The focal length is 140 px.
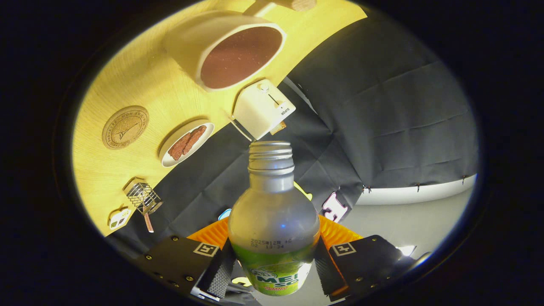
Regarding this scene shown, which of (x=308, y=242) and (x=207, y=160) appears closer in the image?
(x=308, y=242)

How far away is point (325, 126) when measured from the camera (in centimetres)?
96.9

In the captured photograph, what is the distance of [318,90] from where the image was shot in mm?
758

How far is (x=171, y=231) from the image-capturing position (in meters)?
0.458

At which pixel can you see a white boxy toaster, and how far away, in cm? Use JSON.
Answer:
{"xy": [261, 108], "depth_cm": 36.2}

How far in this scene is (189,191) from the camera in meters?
0.538

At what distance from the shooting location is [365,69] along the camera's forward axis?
426mm

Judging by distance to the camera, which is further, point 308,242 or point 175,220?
point 175,220

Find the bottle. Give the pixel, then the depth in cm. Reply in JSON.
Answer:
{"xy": [273, 216], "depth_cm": 7.4}

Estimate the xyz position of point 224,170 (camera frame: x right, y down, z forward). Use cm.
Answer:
(-23.8, 6.5, 62.1)

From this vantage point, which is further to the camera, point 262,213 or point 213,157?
point 213,157

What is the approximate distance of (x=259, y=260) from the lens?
0.068 metres

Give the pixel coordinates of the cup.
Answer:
(225, 49)

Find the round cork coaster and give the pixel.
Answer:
[125, 127]

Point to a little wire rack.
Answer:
[143,197]

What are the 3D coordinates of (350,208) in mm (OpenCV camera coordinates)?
(728, 554, 1125)

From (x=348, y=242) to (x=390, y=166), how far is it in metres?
1.144

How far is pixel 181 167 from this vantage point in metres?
0.527

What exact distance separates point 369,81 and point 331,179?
2.642 feet

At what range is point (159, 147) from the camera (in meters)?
0.233

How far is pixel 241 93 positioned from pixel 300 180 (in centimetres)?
65.8

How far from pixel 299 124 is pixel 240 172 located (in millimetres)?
502
